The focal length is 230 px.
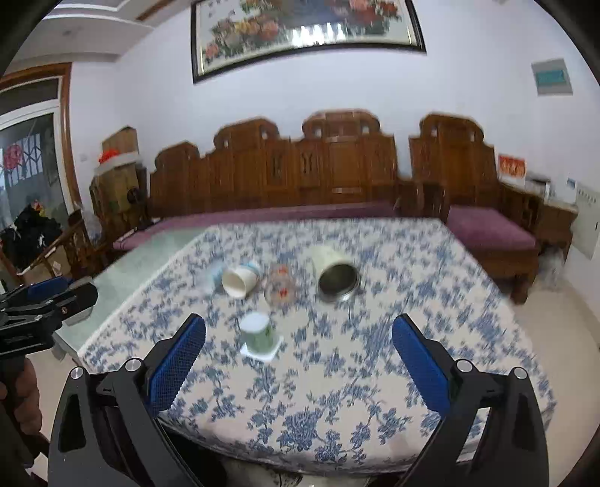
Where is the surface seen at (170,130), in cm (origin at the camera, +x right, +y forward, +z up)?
(-116.0, 164.2, 110.6)

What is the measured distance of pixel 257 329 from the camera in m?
0.337

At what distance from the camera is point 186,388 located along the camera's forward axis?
0.296m

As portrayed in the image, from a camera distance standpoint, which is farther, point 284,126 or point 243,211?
point 243,211

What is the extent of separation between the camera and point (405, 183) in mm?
1039

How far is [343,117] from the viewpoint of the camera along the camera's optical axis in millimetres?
1337

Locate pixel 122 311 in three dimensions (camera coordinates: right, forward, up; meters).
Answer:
(-0.484, 0.482, -0.163)

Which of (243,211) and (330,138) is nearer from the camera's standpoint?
(330,138)

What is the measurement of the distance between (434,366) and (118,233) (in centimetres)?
218.5

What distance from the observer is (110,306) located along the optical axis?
51.0 centimetres

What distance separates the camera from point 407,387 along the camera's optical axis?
0.872 ft

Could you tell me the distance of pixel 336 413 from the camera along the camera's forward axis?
0.825 ft

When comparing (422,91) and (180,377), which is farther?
(422,91)

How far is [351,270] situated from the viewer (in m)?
0.464

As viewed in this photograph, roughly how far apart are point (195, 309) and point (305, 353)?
0.284 metres

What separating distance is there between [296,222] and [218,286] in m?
0.475

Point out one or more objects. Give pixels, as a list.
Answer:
- red ornament (15, 157)

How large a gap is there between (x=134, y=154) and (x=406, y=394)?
101.77 inches
